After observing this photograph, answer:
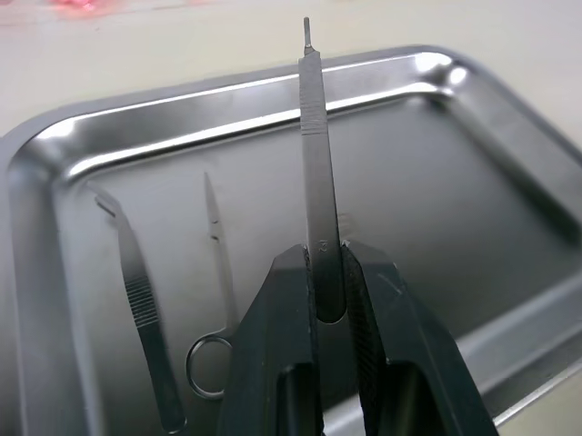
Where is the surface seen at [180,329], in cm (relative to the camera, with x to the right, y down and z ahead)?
(-4.8, 4.8, 15.5)

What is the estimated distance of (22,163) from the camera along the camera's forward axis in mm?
178

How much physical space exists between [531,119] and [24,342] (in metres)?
0.307

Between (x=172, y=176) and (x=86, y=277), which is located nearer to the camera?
(x=86, y=277)

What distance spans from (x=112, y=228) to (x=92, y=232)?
10 millimetres

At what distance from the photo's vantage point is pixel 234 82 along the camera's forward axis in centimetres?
22.4

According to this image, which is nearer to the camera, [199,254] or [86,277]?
[86,277]

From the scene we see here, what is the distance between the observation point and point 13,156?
17.5 centimetres

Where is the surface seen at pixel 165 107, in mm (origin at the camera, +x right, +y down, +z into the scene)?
(-73, -65, 209)

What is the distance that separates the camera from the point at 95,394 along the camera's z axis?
132mm

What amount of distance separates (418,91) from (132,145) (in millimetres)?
212

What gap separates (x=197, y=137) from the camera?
22.0 cm

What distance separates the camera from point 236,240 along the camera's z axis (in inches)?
7.40

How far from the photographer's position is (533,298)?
17.9cm

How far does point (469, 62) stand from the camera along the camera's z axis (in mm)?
270

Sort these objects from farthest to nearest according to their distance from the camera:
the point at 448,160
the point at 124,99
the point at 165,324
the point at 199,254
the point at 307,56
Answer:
1. the point at 448,160
2. the point at 124,99
3. the point at 199,254
4. the point at 165,324
5. the point at 307,56

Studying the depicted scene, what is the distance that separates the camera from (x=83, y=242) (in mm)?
169

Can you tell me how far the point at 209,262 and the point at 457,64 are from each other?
236mm

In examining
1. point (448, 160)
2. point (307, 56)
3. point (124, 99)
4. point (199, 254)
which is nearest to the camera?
point (307, 56)

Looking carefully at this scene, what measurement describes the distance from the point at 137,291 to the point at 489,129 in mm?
253

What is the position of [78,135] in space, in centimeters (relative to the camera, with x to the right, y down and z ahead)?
(-11.4, -4.5, 19.2)

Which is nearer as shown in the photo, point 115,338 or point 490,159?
point 115,338

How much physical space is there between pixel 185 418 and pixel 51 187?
130 millimetres
